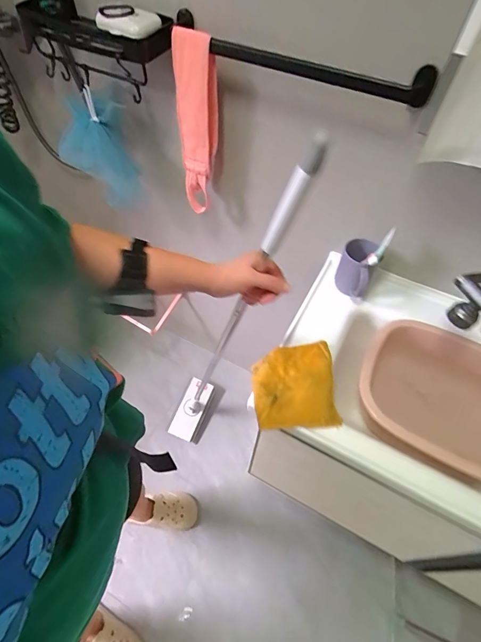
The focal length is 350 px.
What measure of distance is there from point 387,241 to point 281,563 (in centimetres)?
109.7

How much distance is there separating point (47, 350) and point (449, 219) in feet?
2.384

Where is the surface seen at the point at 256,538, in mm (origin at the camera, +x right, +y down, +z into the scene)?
(55, 766, 1225)

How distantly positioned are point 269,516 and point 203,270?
1.111m

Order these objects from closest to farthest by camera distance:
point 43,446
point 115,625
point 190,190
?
point 43,446
point 190,190
point 115,625

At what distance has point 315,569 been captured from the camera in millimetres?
1159

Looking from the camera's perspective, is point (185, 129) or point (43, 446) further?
point (185, 129)

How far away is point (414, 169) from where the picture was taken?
24.14 inches

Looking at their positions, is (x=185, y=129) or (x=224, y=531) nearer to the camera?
(x=185, y=129)

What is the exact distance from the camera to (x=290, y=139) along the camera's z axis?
0.706 metres

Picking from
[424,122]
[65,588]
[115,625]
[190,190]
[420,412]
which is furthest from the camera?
[115,625]

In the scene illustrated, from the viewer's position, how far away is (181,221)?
1.169 meters

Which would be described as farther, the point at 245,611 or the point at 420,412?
the point at 245,611

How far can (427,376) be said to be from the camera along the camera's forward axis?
75.6cm

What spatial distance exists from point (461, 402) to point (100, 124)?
101.9cm

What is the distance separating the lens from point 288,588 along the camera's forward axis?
1.128 meters

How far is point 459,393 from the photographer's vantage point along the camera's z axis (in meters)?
0.736

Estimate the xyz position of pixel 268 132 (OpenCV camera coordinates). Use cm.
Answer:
(5.9, -40.1, 73.8)

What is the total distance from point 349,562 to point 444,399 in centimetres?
76.8

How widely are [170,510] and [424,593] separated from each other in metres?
0.848

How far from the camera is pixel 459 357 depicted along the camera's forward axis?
743 millimetres

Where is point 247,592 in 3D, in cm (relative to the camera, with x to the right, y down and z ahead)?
(2.3, 87.7, 112.3)

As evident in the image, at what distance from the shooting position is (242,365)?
1.525m
